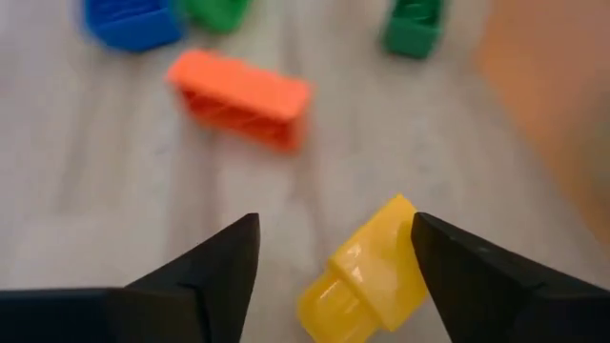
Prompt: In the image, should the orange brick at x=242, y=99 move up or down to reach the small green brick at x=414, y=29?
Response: up

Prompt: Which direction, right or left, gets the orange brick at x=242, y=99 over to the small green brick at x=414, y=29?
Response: right

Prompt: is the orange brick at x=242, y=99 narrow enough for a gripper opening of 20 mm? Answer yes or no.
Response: no

